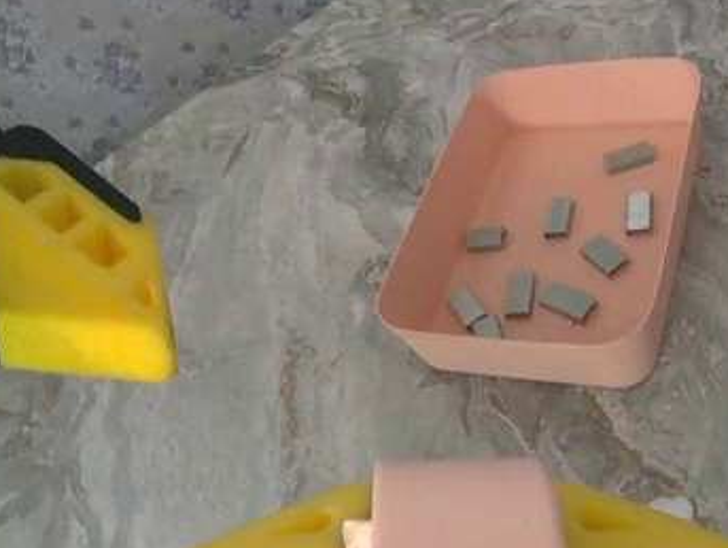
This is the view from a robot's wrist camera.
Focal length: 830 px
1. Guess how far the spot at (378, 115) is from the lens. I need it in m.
about 0.570m
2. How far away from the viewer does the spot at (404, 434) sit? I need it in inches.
about 15.5in
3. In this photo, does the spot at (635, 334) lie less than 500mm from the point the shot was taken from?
yes
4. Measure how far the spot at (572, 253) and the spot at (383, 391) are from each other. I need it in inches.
about 4.6in
